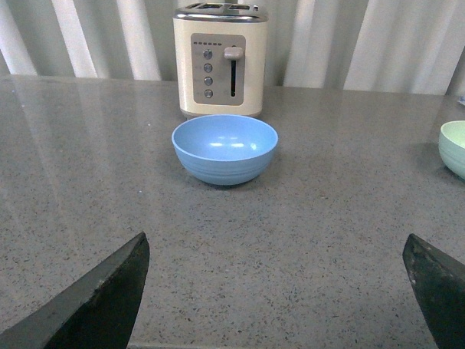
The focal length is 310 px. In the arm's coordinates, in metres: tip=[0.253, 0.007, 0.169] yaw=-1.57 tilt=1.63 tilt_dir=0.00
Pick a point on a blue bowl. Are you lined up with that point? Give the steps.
Blue bowl: at (224, 149)
Going straight down, the gripper lands: below the image
Error right in the image ≈ -0.034 m
Error up in the image ≈ 0.345 m
Image right, in the arm's axes = (cos(yaw), sin(yaw)) = (cos(-1.57), sin(-1.57)) = (0.001, -1.000)
Image up, in the arm's axes = (-sin(yaw), cos(yaw)) = (1.000, 0.001)
Move = error right · image right + error up · image up = -0.034 · (0.001, -1.000) + 0.345 · (1.000, 0.001) = (0.345, 0.034) m
New position = tip + move = (0.253, 0.007) + (0.345, 0.034) = (0.598, 0.041) m
Length of the move = √(0.345² + 0.034²) = 0.347 m
Lined up (within 0.02 m)? 0.347 ≥ 0.02, so no
